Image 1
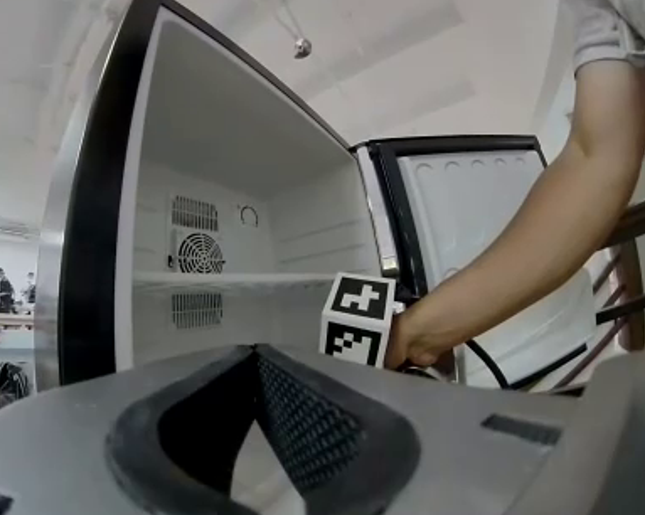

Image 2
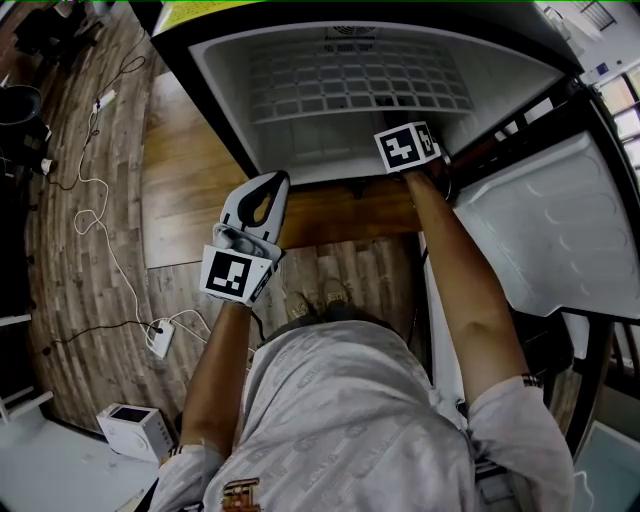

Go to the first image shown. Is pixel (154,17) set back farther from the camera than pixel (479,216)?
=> No
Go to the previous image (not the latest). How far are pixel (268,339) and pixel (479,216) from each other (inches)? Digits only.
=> 16.9
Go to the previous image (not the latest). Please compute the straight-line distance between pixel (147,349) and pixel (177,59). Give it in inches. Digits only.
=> 12.5
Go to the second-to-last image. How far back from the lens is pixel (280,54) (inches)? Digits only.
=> 92.6
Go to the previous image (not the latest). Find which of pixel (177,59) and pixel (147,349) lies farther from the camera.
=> pixel (147,349)
